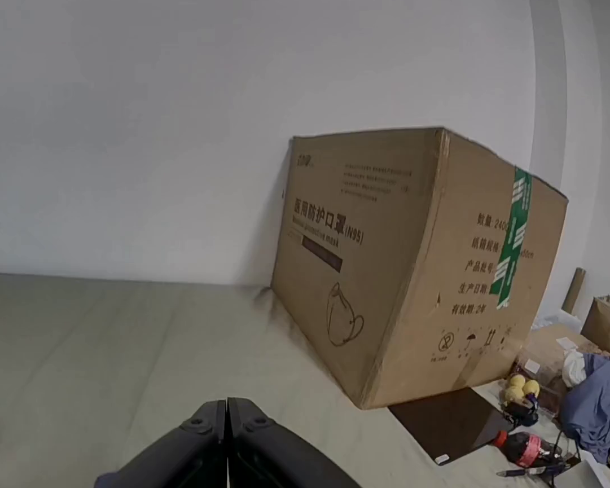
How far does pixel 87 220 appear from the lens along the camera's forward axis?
783 mm

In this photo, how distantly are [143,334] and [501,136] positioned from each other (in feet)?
5.49

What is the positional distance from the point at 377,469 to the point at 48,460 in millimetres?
462

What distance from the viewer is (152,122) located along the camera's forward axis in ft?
2.61

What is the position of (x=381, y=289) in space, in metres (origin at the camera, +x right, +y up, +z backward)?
(0.134, -0.077, -0.550)

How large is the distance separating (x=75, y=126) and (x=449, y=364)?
110.6 centimetres

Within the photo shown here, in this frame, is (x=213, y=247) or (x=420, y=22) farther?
(x=420, y=22)

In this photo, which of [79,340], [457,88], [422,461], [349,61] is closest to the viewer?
[422,461]

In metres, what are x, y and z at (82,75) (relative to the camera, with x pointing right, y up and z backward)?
(-0.593, 0.496, -0.672)

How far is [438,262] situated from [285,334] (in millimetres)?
412

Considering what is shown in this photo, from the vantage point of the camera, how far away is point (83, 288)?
0.72 meters

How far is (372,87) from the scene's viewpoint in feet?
3.39

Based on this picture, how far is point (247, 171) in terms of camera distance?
94.9 cm

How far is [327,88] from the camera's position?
38.42 inches

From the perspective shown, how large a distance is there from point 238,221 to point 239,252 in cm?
10.0

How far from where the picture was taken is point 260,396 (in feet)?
1.68

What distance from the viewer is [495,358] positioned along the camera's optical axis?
680 millimetres

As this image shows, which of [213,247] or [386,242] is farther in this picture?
[213,247]

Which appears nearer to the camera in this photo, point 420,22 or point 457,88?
point 420,22

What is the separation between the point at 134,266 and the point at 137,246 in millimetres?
65

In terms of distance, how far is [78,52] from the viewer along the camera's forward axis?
25.40 inches

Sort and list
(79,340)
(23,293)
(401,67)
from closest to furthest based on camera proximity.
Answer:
1. (79,340)
2. (23,293)
3. (401,67)

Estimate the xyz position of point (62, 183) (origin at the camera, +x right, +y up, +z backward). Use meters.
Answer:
(-0.680, 0.189, -0.724)
